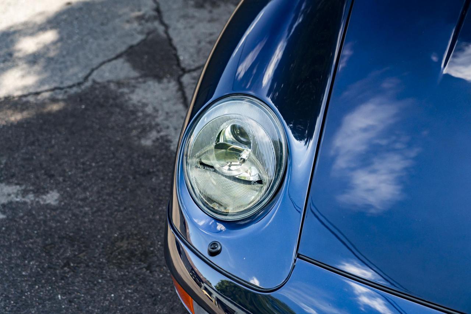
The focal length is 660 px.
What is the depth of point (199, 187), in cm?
106.3
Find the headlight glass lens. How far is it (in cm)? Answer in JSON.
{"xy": [235, 158], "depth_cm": 106.5}
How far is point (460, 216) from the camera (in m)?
0.947
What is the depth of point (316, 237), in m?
0.974
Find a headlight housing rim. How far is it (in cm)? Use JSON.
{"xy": [193, 134], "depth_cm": 108.8}
